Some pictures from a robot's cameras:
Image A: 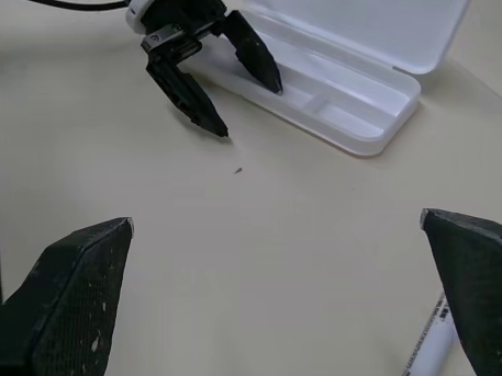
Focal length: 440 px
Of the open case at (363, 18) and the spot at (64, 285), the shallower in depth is the spot at (64, 285).
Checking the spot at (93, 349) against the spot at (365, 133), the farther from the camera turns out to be the spot at (365, 133).
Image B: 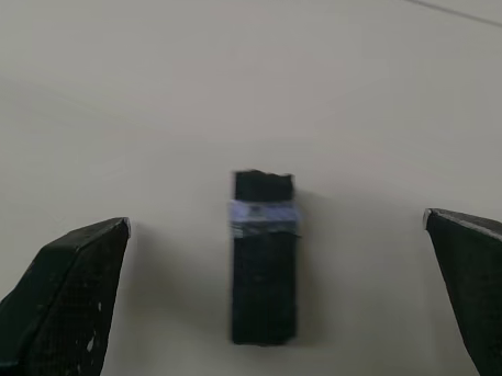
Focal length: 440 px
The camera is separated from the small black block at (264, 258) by 9 cm.
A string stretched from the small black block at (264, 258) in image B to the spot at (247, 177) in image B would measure 2 cm.
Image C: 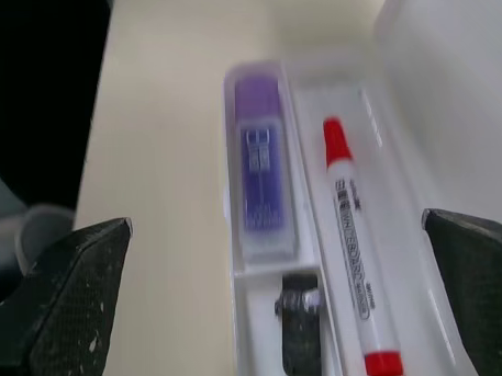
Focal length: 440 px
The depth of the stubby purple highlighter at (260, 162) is 22 cm.
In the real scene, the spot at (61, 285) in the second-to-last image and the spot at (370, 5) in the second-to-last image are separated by 14 cm, point to point.
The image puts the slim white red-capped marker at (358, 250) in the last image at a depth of 18 cm.
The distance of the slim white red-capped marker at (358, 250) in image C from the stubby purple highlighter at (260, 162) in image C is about 6 cm.
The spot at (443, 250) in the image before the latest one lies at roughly 9 cm from the camera.
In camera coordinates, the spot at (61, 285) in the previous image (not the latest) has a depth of 7 cm.
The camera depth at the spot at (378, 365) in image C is 16 cm.
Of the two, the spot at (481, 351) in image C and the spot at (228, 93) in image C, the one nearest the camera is the spot at (481, 351) in image C.
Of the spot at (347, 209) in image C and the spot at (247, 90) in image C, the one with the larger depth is the spot at (247, 90) in image C.
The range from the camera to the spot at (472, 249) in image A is 8 cm.
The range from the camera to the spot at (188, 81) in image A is 30 cm.
